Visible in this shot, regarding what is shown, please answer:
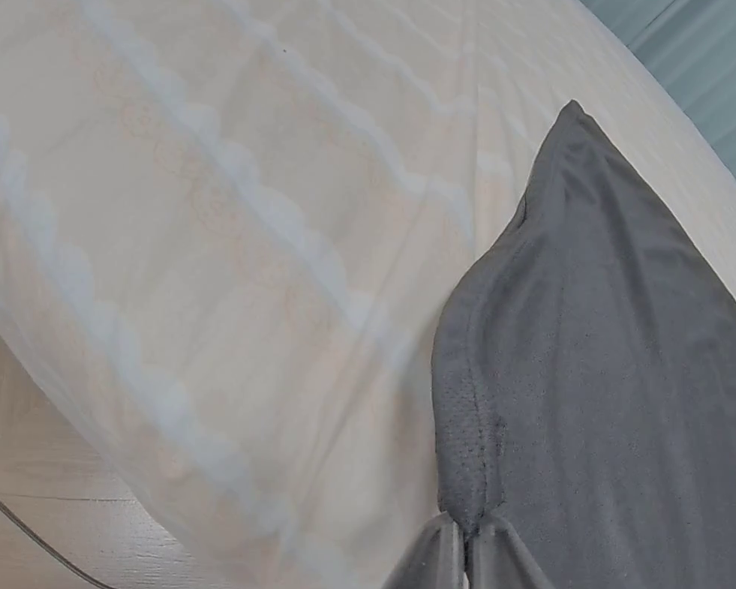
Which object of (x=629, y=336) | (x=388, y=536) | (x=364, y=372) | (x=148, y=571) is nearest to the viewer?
(x=388, y=536)

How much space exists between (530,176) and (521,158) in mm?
19

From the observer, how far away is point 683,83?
104.9 centimetres

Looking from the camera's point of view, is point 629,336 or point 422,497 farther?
point 629,336

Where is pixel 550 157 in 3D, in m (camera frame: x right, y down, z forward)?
(0.134, -0.107, 0.267)

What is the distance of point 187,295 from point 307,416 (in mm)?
58

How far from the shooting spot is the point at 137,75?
0.534 feet

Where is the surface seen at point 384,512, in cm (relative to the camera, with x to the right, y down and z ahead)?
(0.3, 7.3, 12.0)

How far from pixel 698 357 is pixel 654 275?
3.11 inches

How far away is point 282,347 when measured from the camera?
13.7 centimetres

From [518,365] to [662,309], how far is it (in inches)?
7.03

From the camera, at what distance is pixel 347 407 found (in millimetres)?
134

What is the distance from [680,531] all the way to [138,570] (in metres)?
0.55

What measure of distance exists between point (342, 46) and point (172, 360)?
0.720 feet

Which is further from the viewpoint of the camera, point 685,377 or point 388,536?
point 685,377

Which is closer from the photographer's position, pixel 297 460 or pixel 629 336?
pixel 297 460

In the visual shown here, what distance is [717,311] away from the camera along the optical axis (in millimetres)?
290

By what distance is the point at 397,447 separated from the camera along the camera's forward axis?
13.1cm

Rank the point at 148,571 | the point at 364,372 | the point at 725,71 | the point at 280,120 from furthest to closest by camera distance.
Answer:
the point at 725,71
the point at 148,571
the point at 280,120
the point at 364,372

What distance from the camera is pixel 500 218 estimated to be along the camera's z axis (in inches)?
8.37

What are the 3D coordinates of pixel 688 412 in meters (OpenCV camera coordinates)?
(0.218, 0.082, 0.203)

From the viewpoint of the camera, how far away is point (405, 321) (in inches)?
6.18

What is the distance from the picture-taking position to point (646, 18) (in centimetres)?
101.6
